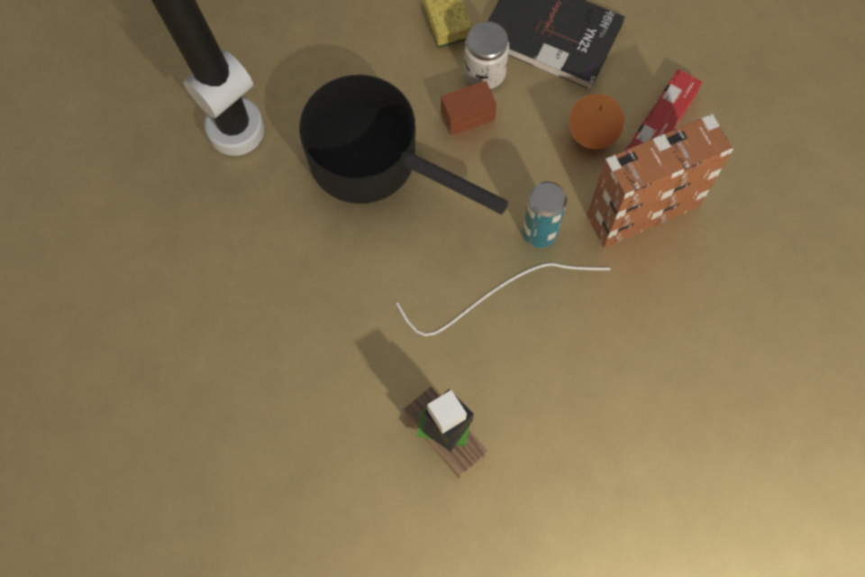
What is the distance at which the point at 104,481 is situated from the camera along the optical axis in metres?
1.562

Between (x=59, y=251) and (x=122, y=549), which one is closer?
(x=122, y=549)

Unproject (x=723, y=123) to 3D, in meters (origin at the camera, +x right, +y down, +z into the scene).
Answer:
(0.452, -0.256, 1.732)

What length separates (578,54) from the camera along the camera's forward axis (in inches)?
68.82

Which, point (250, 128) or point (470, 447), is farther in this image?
point (250, 128)

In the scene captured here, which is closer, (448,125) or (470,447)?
(470,447)

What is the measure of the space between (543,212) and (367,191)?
273 millimetres

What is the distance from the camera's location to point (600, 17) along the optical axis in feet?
5.803

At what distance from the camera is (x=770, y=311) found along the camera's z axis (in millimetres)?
1636

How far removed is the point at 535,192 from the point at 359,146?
316 mm

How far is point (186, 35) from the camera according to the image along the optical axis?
4.791 feet

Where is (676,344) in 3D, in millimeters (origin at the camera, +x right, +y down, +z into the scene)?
(354, 82, 1621)

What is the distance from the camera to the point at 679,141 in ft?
4.917

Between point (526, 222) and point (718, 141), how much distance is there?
0.291m

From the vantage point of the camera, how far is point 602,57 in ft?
5.730

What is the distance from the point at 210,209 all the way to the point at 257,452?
379 mm

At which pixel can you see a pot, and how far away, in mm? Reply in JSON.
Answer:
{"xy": [370, 143], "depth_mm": 1719}

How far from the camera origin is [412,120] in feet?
5.409
